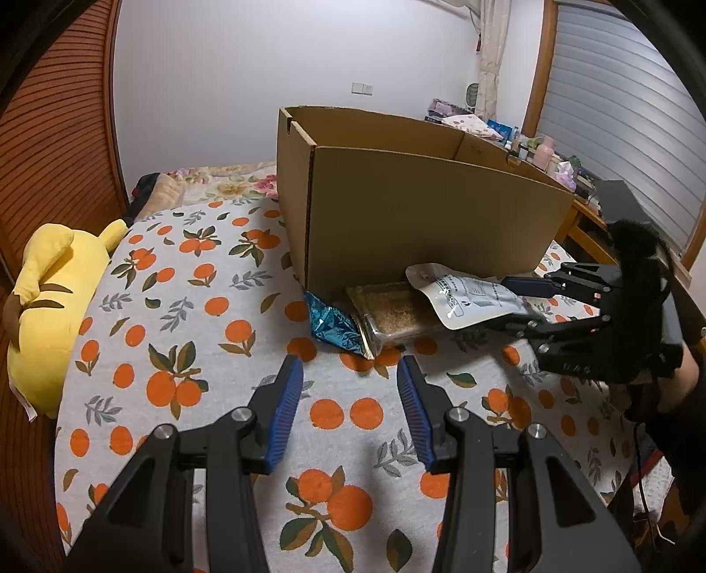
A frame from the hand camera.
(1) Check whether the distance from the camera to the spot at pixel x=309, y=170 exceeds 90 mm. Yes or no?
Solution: yes
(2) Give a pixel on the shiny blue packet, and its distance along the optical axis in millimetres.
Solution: x=332, y=324, 174 mm
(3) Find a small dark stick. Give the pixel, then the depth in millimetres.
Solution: not in this picture
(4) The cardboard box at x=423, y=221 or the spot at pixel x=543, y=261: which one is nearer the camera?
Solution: cardboard box at x=423, y=221
